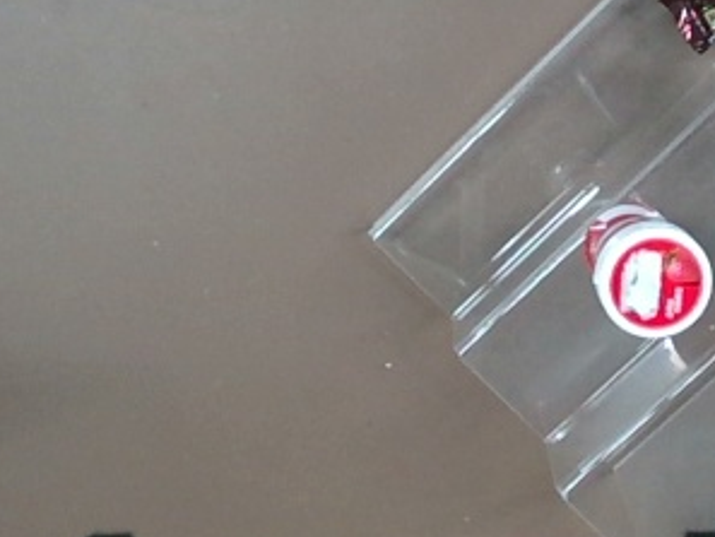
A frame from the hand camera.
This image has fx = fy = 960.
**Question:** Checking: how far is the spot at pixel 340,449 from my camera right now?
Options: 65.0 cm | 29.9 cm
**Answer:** 65.0 cm

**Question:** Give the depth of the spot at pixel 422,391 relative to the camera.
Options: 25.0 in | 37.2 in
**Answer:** 25.0 in

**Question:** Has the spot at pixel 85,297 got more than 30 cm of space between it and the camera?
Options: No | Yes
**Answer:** Yes

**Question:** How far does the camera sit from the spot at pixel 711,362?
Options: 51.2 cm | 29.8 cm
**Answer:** 51.2 cm

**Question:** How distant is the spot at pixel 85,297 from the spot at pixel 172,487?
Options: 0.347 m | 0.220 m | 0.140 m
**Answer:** 0.140 m

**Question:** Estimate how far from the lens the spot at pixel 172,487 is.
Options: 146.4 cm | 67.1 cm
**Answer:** 67.1 cm

